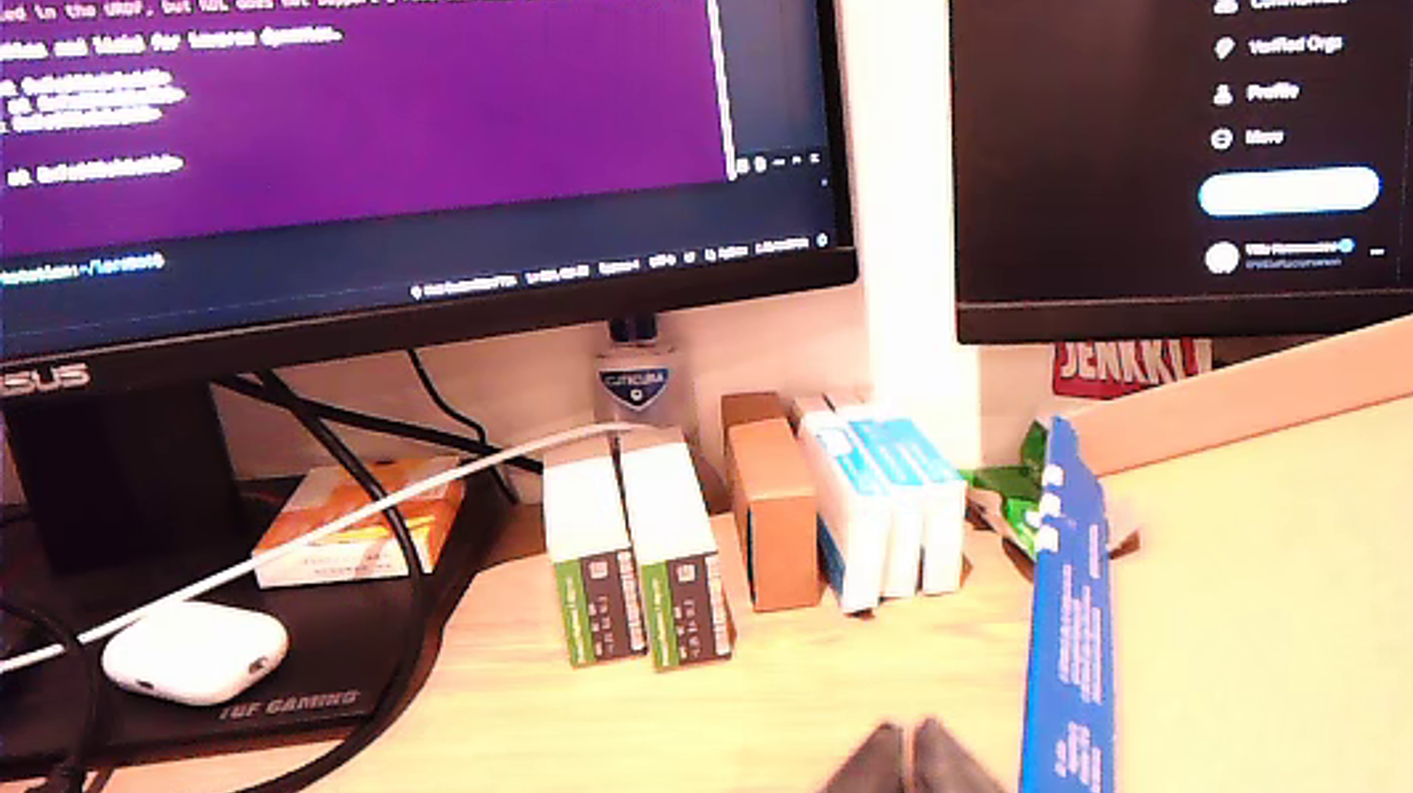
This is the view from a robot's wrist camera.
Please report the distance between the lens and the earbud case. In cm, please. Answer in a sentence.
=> Relative to the camera, the earbud case sits at a depth of 45.1 centimeters.
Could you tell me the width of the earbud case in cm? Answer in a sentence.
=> The breadth of the earbud case is about 6.1 centimeters.
